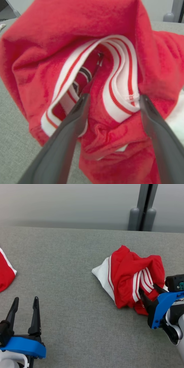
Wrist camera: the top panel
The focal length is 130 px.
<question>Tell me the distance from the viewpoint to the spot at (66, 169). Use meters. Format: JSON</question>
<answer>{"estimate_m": 0.069}</answer>
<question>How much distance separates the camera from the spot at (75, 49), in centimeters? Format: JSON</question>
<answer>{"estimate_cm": 9.7}</answer>
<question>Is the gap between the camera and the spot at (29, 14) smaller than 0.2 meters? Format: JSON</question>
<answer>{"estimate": true}</answer>
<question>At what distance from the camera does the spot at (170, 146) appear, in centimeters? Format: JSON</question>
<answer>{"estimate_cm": 5.8}</answer>
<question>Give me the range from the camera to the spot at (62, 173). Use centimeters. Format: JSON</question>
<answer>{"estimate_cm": 6.3}</answer>
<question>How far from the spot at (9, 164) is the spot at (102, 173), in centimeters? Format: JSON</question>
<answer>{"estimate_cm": 11.6}</answer>
